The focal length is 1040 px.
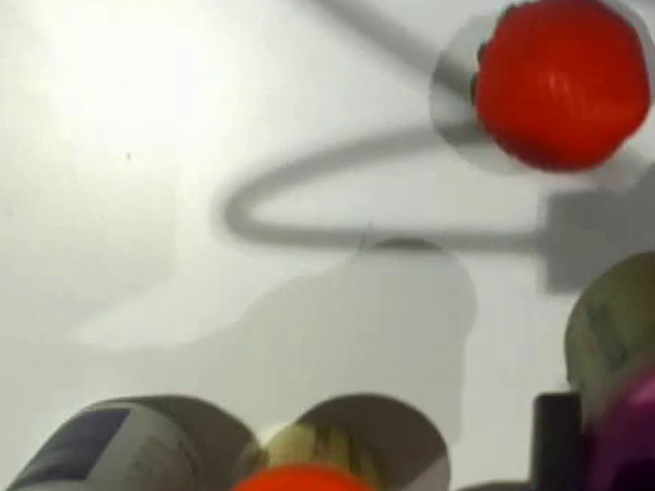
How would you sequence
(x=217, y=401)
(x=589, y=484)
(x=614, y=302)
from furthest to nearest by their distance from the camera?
1. (x=217, y=401)
2. (x=614, y=302)
3. (x=589, y=484)

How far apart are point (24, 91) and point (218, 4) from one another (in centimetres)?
5.6

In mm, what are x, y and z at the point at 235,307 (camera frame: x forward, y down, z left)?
(309, 18, 25)

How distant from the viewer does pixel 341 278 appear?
305mm

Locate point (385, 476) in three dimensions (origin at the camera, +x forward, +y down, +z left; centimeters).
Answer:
(31.7, 7.1, -1.8)

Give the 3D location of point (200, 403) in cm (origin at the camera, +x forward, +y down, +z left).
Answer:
(31.6, 4.7, 3.6)

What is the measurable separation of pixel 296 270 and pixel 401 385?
0.046m

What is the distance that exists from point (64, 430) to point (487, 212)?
0.133 m

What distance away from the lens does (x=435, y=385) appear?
0.310 meters

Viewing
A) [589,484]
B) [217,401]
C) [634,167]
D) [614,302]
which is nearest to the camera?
[589,484]

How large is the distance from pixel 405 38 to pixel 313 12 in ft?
0.082

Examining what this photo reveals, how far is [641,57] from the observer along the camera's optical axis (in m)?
0.260

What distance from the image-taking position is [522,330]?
0.304 metres

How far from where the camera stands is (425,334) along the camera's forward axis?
0.306 m

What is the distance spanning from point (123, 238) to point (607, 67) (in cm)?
14.2

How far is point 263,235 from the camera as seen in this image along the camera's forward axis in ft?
0.997

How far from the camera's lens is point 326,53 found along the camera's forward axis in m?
0.291

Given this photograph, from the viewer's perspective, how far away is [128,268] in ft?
1.014

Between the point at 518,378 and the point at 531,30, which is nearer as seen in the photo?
the point at 531,30

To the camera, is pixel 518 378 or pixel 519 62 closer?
pixel 519 62

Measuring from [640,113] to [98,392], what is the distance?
17.4 cm

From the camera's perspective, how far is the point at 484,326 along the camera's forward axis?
305 millimetres

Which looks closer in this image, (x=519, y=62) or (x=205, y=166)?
(x=519, y=62)
